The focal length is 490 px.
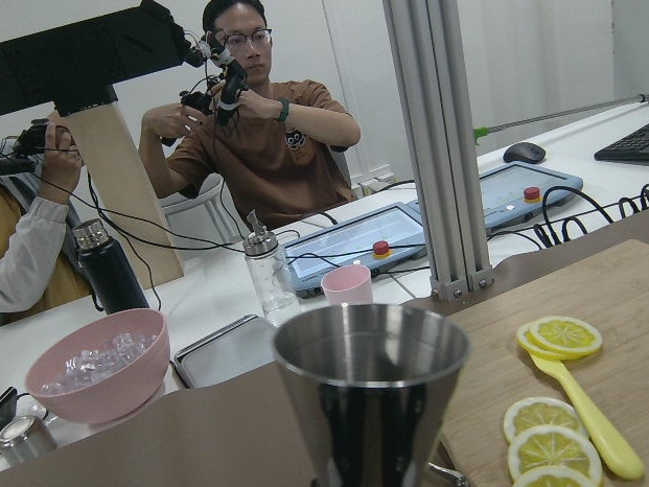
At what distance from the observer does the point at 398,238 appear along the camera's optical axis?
0.918 meters

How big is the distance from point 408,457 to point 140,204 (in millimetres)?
978

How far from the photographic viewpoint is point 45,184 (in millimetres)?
1073

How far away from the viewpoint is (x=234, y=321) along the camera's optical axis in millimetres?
856

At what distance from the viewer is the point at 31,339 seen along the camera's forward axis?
1.004 m

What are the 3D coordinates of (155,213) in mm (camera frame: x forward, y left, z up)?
(1049, 364, 64)

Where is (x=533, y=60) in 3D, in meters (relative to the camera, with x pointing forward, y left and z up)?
(2.375, -1.025, 0.900)

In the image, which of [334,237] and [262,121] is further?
[262,121]

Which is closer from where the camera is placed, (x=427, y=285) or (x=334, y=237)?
(x=427, y=285)

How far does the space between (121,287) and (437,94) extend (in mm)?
637

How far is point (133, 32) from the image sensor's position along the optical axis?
3.027 ft

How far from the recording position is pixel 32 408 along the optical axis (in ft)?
2.361

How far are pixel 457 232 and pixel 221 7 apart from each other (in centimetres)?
105.7

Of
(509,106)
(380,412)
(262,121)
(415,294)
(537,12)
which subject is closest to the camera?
(380,412)

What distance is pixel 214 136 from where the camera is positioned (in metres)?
1.437

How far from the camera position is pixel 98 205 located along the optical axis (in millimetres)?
1013

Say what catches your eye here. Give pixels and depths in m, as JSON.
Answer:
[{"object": "shiny cone", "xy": [370, 393], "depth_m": 0.149}]

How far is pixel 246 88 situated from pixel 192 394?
0.839 meters
